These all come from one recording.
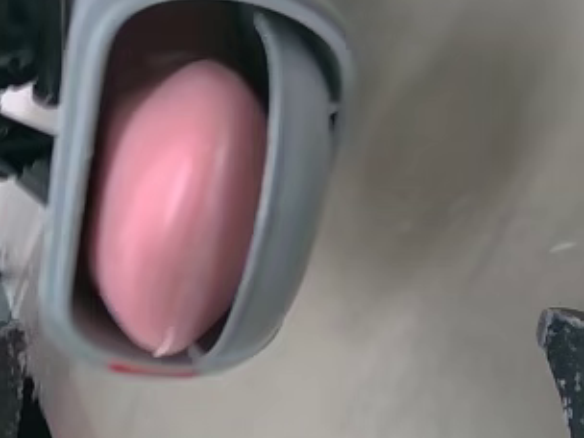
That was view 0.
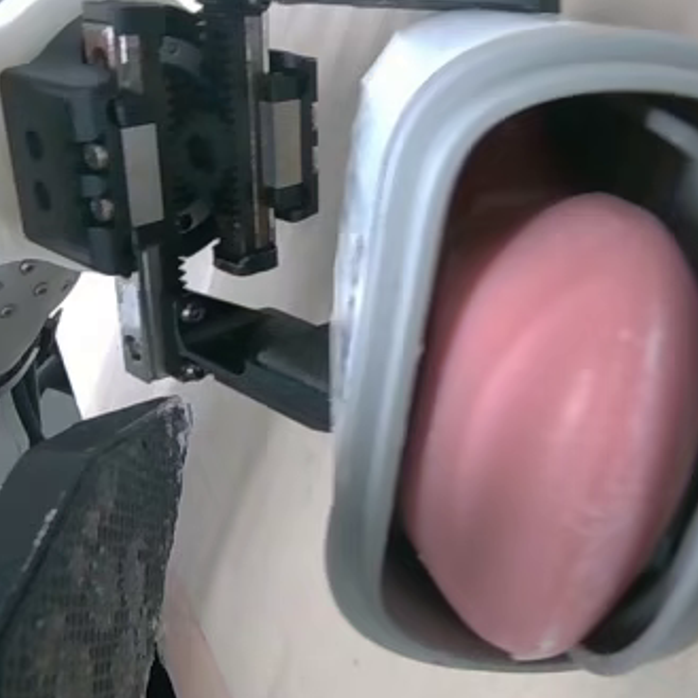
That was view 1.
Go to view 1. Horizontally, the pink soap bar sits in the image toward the right.
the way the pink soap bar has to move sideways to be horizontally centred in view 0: right.
